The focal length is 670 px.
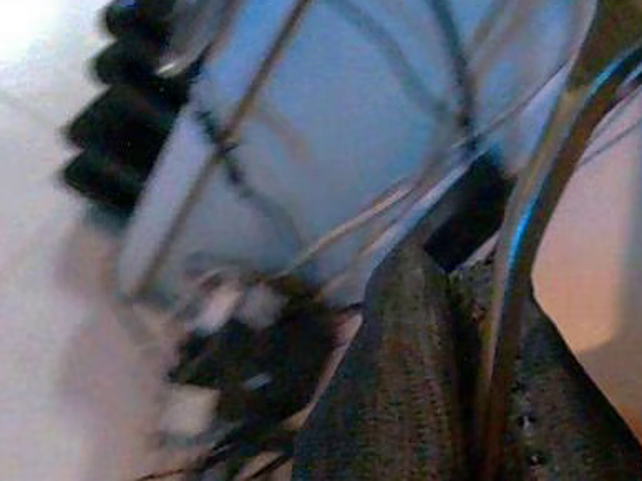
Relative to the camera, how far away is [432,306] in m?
0.077

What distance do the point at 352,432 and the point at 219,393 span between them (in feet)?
1.973

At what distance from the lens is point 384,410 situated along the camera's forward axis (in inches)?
2.55

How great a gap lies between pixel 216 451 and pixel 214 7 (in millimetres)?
410

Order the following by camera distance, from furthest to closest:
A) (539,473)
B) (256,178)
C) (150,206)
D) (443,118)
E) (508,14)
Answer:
1. (150,206)
2. (256,178)
3. (443,118)
4. (508,14)
5. (539,473)

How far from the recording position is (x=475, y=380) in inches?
2.78

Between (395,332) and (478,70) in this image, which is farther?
(478,70)

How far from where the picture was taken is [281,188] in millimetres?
577

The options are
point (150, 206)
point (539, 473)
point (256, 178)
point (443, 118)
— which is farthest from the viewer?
point (150, 206)

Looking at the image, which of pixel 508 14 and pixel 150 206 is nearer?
pixel 508 14

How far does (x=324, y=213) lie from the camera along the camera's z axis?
0.578m

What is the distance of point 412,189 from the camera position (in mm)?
518

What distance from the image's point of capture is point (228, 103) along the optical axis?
1.714ft

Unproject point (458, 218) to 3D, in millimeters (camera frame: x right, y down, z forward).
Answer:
(98, -17, 469)

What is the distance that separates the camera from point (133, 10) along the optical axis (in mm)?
587

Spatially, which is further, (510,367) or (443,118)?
(443,118)

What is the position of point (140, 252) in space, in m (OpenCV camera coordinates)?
(-0.195, 0.013, 0.749)

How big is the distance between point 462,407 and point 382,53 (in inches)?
15.42

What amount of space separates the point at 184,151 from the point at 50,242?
0.332 meters

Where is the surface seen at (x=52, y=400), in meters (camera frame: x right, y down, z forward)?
(-0.288, 0.172, 0.752)

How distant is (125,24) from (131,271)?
0.960ft

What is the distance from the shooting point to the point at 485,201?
46.0 cm

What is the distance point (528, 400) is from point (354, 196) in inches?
19.06
